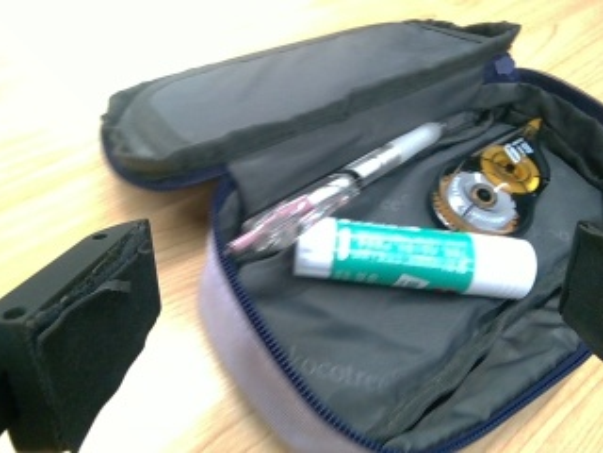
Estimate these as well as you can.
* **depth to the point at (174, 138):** 175 mm
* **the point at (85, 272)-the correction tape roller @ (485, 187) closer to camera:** The point at (85, 272)
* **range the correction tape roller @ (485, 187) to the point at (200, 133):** 135 mm
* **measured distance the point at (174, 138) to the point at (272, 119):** 43 mm
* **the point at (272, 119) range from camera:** 168 mm
